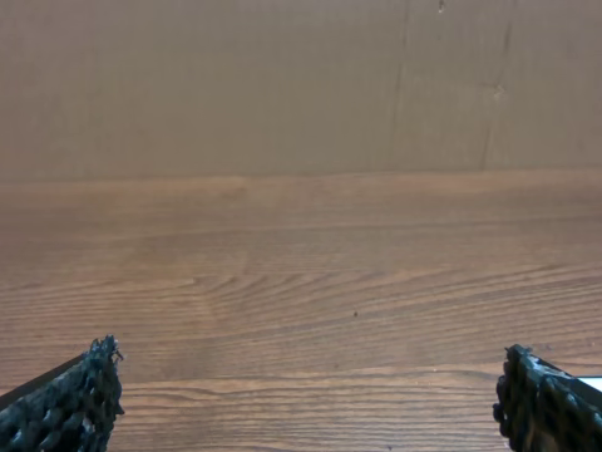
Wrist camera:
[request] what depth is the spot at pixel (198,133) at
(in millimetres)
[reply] 593 mm.
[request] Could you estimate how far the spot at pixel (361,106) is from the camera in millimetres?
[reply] 580 mm.
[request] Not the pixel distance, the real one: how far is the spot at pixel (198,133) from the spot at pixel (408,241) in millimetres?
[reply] 337 mm.
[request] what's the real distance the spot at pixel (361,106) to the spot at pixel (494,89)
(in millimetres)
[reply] 193 mm.
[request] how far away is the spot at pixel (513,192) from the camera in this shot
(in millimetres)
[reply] 554 mm.
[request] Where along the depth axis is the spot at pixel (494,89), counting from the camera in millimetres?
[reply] 573 mm.
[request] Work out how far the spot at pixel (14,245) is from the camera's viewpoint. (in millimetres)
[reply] 464 mm.
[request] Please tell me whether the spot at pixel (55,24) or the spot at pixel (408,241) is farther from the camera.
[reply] The spot at pixel (55,24).
